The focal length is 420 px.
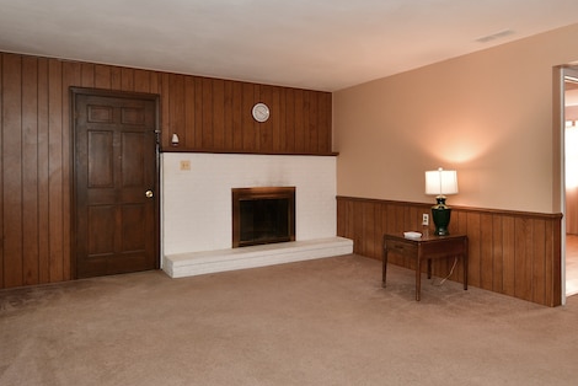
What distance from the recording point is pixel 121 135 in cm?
491

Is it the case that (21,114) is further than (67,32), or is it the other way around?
(21,114)

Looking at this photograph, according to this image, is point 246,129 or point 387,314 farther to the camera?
point 246,129

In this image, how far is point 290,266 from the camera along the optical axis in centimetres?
521

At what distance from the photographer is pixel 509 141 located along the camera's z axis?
3.80m

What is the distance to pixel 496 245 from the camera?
12.9ft

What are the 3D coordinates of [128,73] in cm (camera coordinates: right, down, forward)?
(-184, -139, 491)

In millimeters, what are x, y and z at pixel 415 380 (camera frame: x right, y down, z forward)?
(709, 1049, 2352)

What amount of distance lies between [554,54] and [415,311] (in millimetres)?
2472

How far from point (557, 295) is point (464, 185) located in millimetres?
1309

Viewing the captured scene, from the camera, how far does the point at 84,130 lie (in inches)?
186

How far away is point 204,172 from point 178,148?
1.39ft

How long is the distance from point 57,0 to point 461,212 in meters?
3.96

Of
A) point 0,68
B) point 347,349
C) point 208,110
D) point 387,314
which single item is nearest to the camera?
point 347,349

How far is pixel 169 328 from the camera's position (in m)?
3.23

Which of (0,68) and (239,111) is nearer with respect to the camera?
(0,68)

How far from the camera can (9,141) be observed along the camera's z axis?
4.38m

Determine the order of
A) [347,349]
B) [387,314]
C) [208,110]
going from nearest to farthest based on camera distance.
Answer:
[347,349], [387,314], [208,110]

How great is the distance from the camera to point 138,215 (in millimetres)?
5026

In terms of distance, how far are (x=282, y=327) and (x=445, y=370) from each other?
4.02 feet

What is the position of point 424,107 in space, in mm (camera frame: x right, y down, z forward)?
(1551, -975, 4670)

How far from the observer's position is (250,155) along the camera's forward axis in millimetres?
5555

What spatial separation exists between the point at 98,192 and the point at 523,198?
4.38 meters
